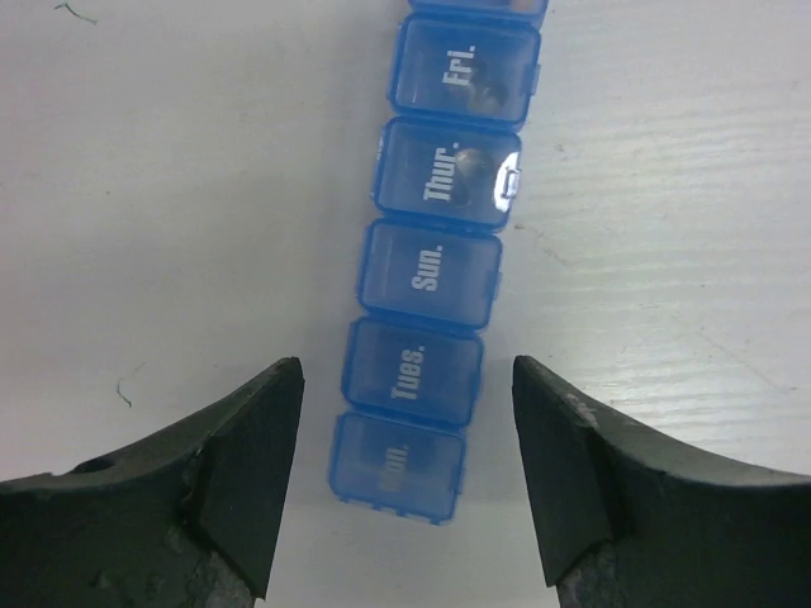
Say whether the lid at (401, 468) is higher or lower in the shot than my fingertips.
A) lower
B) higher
A
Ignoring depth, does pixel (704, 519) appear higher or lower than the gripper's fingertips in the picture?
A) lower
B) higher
A
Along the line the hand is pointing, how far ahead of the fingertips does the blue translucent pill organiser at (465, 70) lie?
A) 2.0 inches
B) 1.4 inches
A
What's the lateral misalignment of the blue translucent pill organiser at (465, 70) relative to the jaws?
right by 0.7 inches
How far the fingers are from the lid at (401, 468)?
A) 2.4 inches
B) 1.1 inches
B
